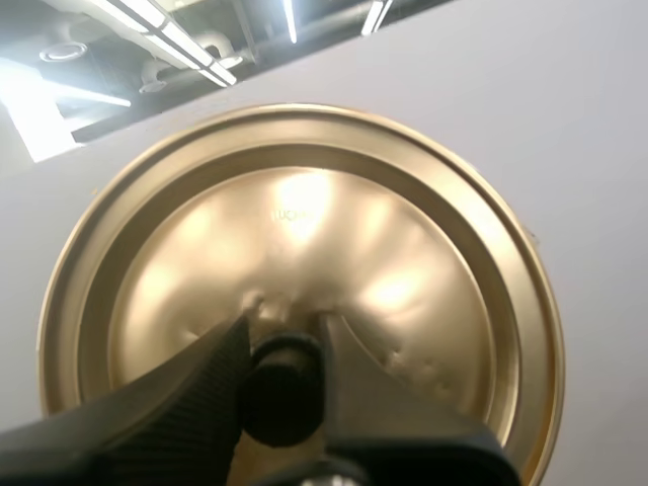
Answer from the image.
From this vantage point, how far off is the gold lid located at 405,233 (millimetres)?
138 mm.
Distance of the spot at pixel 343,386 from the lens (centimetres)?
7.6 cm.
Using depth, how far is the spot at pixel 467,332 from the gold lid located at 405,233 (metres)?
0.041 m.
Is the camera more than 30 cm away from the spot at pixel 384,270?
No.
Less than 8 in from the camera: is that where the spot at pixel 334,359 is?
Yes.
